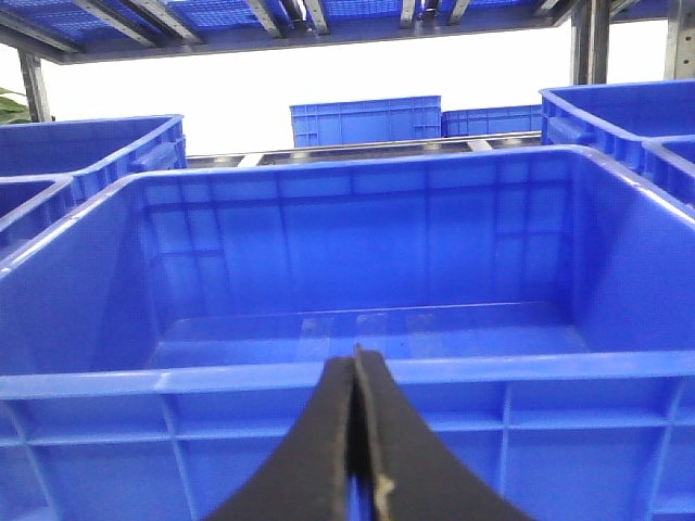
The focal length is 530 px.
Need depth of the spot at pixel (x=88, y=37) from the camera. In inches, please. around 79.8 in
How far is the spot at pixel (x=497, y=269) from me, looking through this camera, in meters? around 0.530 m
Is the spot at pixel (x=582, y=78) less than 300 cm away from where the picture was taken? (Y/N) Y
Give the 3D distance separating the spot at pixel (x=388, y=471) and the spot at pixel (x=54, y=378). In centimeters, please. around 19.9 cm
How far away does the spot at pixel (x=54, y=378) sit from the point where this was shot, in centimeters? around 22.4 cm
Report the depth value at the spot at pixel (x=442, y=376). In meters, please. around 0.209 m
